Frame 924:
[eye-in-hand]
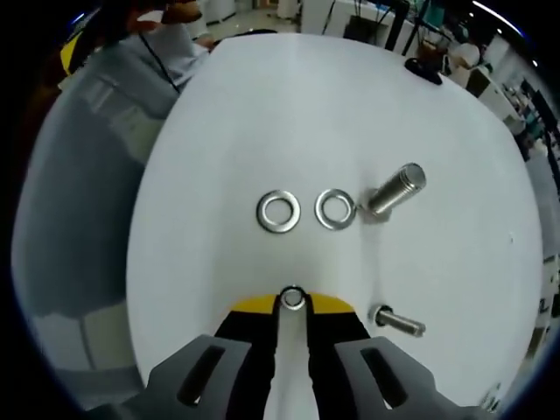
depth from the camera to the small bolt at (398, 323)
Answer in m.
Roughly 0.088 m
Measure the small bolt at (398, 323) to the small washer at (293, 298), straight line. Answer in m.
Roughly 0.078 m
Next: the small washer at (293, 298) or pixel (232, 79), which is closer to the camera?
The small washer at (293, 298)
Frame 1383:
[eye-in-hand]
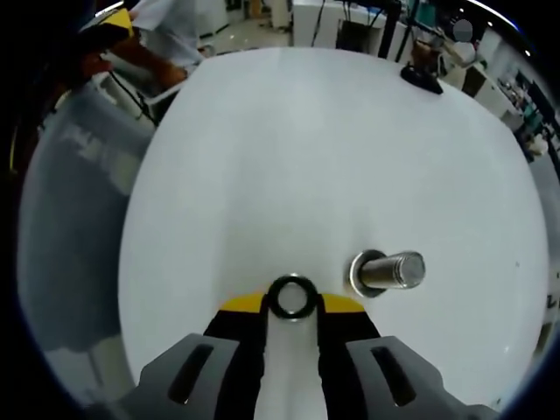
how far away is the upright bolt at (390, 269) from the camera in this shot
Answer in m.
Roughly 0.077 m
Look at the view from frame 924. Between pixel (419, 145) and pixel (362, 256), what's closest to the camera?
Pixel (362, 256)
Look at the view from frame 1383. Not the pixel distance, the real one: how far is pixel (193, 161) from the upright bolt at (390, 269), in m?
Roughly 0.196 m
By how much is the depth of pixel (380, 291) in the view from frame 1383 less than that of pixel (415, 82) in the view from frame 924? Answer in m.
0.119 m
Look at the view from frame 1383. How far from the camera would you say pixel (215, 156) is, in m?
Roughly 0.175 m
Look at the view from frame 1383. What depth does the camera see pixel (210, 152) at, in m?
Roughly 0.177 m
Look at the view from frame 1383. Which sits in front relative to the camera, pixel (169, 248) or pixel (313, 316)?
Pixel (313, 316)
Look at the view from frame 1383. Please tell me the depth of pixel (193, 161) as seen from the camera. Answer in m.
Roughly 0.174 m
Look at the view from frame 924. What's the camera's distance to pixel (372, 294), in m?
Roughly 0.130 m
